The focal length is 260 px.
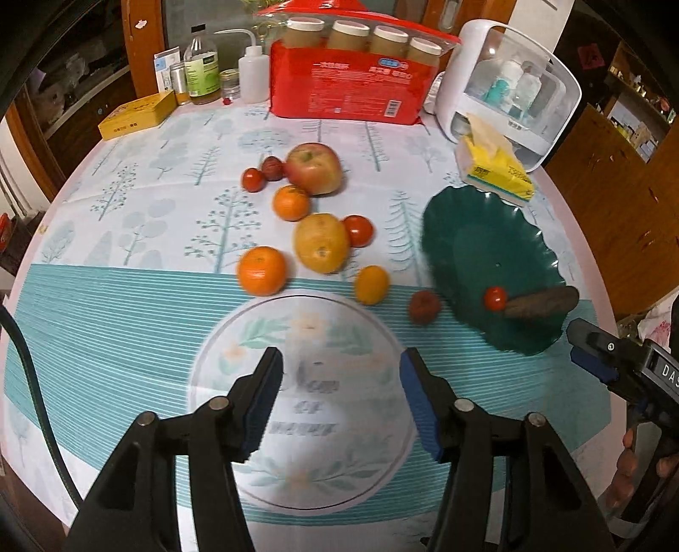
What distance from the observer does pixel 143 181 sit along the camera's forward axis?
0.954 ft

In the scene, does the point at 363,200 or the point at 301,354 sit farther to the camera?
the point at 363,200

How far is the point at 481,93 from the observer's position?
14.77 inches

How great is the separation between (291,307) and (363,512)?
7.88 inches

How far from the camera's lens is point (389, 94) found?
356 millimetres

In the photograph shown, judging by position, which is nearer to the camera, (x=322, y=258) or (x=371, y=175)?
(x=322, y=258)

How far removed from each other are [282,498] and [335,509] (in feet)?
0.148

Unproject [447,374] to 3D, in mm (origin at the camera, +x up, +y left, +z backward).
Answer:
(-83, -105, -226)

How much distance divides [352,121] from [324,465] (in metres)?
0.510

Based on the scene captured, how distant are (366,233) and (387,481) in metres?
0.237

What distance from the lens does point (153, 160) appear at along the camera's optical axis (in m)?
0.313

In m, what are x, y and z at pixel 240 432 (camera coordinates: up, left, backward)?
(-0.044, 0.030, -0.067)

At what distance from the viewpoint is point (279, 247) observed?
265 millimetres

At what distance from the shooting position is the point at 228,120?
37.8cm

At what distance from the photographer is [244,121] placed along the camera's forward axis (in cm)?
37.9

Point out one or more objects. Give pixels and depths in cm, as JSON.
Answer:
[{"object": "dark red fruit", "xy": [424, 307], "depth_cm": 22.8}, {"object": "desk", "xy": [127, 305], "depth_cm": 21.0}]

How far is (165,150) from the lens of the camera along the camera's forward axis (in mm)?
326

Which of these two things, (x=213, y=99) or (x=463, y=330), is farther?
(x=213, y=99)
